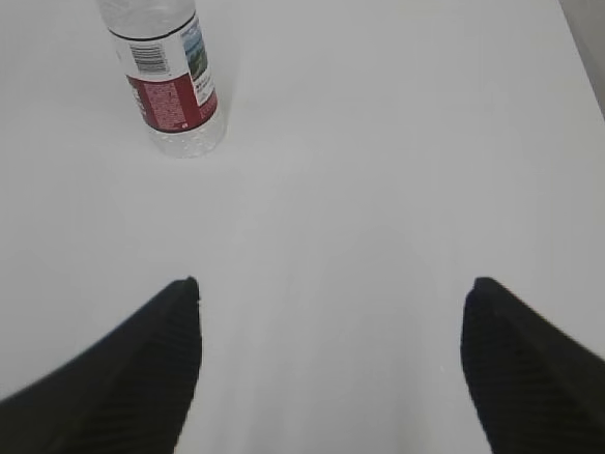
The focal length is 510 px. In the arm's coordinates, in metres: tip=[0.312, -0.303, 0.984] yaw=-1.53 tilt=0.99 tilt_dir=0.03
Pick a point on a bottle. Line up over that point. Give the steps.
Bottle: at (162, 59)
Going straight down, the gripper lands at: (316, 430)
Error right in the picture ≈ -0.110 m
Error up in the picture ≈ 0.228 m
Picture right, in the arm's axes = (cos(yaw), sin(yaw)) = (cos(-1.53), sin(-1.53)) = (0.041, -0.999)
Picture up, in the arm's axes = (-sin(yaw), cos(yaw)) = (0.999, 0.041)
Move = error right · picture right + error up · picture up = -0.110 · (0.041, -0.999) + 0.228 · (0.999, 0.041) = (0.223, 0.119) m
Target = tip + move = (0.312, -0.303) + (0.223, 0.119) = (0.535, -0.184) m
Length of the move = √(0.223² + 0.119²) = 0.253 m
Lined up before the move (within 0.02 m)? 0.253 ≥ 0.02, so no
